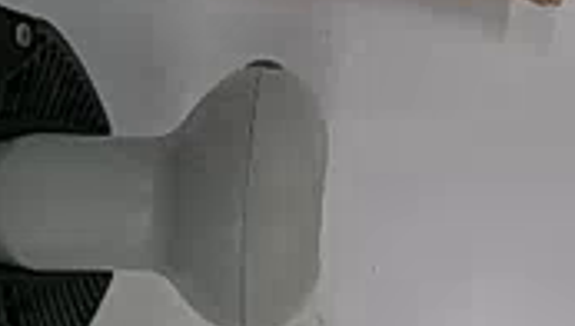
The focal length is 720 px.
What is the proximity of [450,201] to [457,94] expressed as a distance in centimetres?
4.6

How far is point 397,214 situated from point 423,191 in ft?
0.052

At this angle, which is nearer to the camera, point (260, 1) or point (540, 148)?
point (260, 1)

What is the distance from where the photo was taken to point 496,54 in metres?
0.315

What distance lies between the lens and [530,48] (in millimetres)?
322

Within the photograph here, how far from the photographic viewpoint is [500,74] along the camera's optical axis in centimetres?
31.5

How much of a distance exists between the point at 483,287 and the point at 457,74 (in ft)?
0.307

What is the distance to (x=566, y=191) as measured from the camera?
0.327 meters

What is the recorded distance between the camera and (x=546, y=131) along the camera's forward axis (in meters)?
0.324

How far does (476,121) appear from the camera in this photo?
1.019 feet

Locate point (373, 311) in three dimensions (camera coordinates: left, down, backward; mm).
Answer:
(-35, 60, -290)

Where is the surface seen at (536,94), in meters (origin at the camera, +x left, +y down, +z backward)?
(-0.113, -0.031, -0.322)

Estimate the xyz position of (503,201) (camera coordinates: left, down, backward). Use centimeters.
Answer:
(-9.6, 1.7, -31.4)

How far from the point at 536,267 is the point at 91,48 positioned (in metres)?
0.211

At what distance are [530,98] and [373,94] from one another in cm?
8.0

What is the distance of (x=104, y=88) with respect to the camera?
25.5cm

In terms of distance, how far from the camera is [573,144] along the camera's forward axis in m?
0.329

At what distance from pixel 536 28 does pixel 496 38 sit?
23 millimetres

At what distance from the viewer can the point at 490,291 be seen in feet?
1.019
